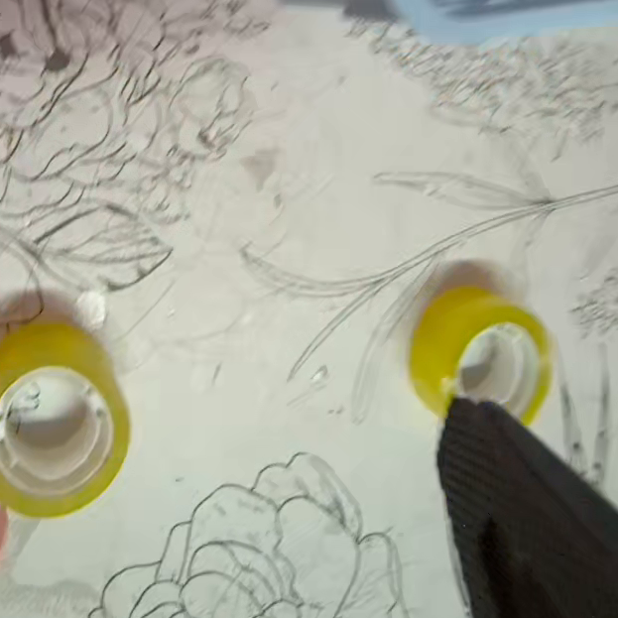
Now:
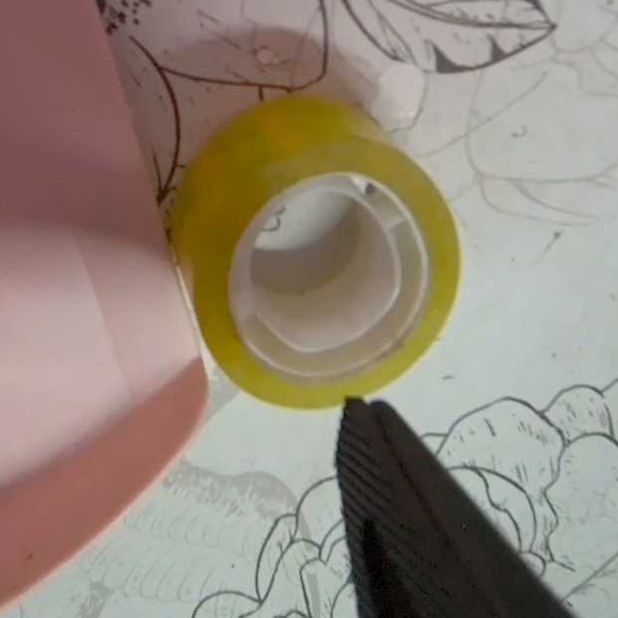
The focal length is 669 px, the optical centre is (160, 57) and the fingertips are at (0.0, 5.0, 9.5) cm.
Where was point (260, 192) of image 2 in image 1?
[4, 389]
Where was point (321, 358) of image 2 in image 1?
[64, 481]
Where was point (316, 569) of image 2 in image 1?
out of view
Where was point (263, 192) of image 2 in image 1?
[6, 389]
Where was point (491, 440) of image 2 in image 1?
[224, 519]
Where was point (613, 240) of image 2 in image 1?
[255, 363]
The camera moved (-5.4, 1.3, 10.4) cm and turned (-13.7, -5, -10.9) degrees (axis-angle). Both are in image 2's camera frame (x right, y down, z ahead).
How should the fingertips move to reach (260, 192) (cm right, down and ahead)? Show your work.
Same point in image 1: (4, 389)
Lens distortion: small
With the camera's turn undone = (4, 389) rotated by (13.7, 5, 10.9) degrees = (34, 178)
Shift in x = 34 − 260 = -226 px
Pixels from centre = 34 − 160 = -126 px
Depth = (focal length × move right − pixels from centre × move ahead) / shift = (669 × (-5.4) − (-126) × 10.4) / (-226) = (-3612.6 − (-1310.4)) / (-226) = -2302.2 / (-226) = 10.2 cm
Right of the camera ≈ 1.5 cm
Down from the camera ≈ 1.9 cm
From the fingertips = (right, down, depth) − fingertips = (1.5, 1.9, 10.2) − (0.0, 5.0, 9.5) = (1.5, -3.1, 0.7) cm
Is that point where the fingertips would close? no
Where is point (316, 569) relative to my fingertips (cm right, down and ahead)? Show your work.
Same point in image 1: out of view, so can't triangulate
Depth ≈ 15.2 cm
Right of the camera ≈ 3.6 cm
Down from the camera ≈ 10.9 cm
From the fingertips = (right, down, depth) − fingertips = (3.6, 10.9, 15.2) − (0.0, 5.0, 9.5) = (3.6, 5.9, 5.7) cm
Is that point where the fingertips would close? no
